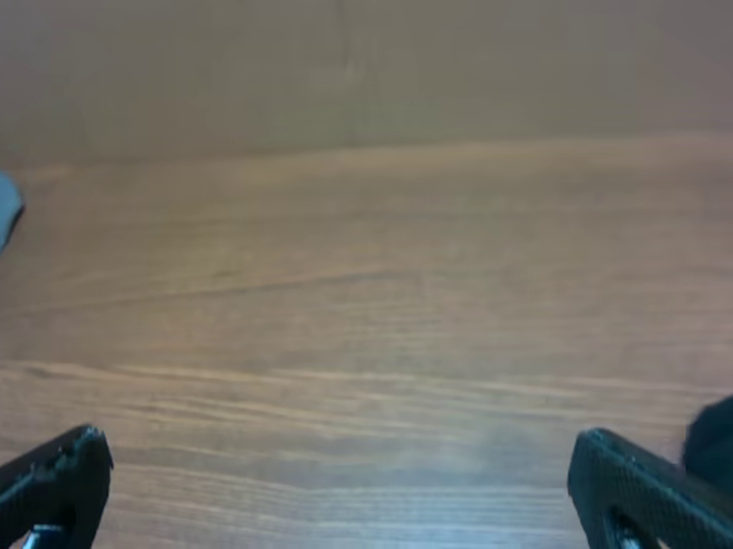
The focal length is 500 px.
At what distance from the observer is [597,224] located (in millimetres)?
485

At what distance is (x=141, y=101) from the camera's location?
64.5 centimetres

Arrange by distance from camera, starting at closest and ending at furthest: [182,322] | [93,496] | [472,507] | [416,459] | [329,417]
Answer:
[93,496] → [472,507] → [416,459] → [329,417] → [182,322]

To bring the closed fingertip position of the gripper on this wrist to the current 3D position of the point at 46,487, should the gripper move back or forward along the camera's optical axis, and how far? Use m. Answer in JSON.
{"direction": "back", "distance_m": 0.022}

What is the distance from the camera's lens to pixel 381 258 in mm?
480

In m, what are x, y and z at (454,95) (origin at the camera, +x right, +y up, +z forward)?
(0.107, 0.219, 0.610)

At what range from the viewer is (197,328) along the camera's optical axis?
432mm

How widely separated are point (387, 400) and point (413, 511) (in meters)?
0.081

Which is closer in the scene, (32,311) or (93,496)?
(93,496)

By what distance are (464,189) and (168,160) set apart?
426 millimetres

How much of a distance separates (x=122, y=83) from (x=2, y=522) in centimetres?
69.1

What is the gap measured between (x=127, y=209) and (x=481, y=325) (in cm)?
45.8

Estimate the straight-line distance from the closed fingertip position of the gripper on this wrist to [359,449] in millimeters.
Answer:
250

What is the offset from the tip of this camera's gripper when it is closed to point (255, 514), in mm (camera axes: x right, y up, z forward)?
(-63, -115, 208)

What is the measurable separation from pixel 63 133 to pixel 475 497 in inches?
28.28

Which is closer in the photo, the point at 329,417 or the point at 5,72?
the point at 329,417

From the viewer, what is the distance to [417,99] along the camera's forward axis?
0.618 m

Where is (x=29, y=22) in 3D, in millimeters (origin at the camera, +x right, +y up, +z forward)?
(-419, 315, 587)

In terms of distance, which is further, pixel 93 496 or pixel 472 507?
pixel 472 507

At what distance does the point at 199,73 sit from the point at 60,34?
17.9 cm

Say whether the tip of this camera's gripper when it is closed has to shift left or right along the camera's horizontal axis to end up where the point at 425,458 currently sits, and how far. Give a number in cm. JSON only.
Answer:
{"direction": "right", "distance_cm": 4.3}

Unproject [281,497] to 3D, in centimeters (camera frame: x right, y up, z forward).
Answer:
(-5.4, -14.1, 31.0)

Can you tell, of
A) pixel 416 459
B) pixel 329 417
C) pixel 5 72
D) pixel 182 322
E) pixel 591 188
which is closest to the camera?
pixel 416 459

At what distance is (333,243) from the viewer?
0.507 metres

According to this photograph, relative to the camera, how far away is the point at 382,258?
18.89 inches

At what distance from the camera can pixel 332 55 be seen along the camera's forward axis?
1.936 ft

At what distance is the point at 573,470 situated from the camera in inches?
3.85
